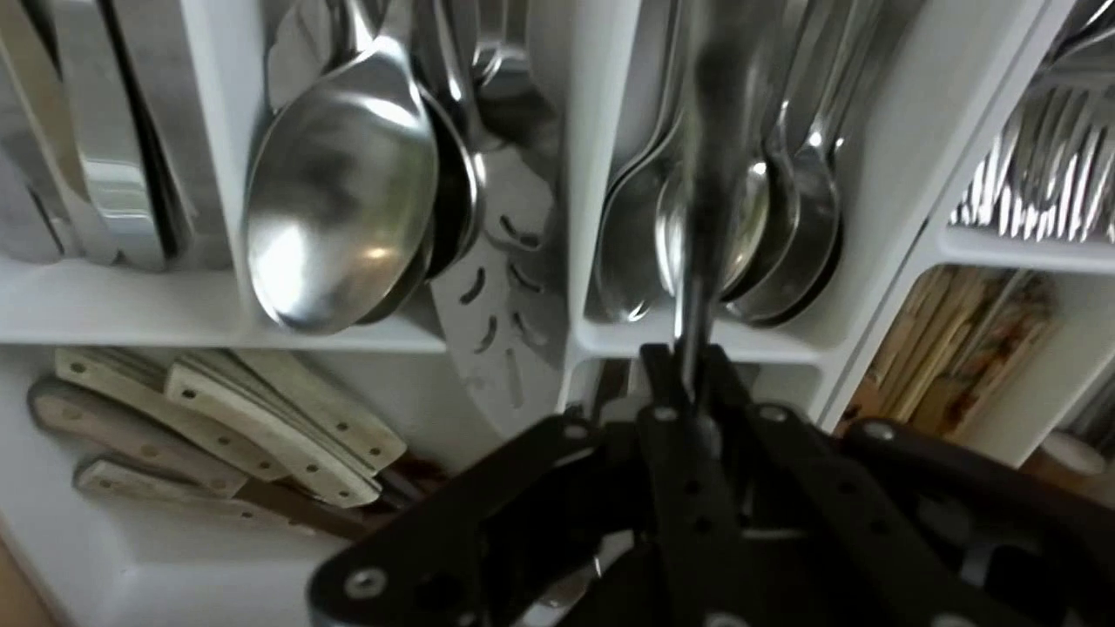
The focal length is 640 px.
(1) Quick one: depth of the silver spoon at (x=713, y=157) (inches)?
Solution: Estimated at 5.7 inches.
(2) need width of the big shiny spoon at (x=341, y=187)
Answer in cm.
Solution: Just about 5.6 centimeters.
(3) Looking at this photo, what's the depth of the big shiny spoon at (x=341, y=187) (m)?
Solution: 0.201 meters, roughly.
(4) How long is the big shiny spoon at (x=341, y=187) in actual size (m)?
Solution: Around 0.091 meters long.
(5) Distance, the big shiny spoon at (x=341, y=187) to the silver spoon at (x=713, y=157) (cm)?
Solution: Roughly 11.8 centimeters.
